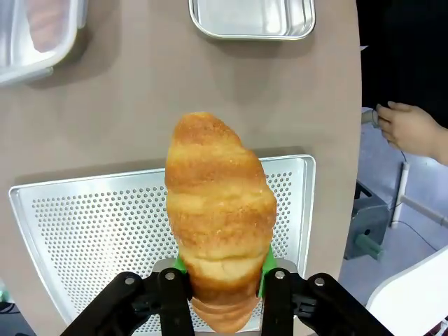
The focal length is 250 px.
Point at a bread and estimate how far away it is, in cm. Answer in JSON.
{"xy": [220, 203], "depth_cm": 10.0}
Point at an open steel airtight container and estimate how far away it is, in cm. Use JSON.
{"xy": [252, 17], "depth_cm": 25.5}
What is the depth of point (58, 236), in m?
0.283
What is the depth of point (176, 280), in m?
0.097
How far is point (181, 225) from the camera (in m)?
0.104
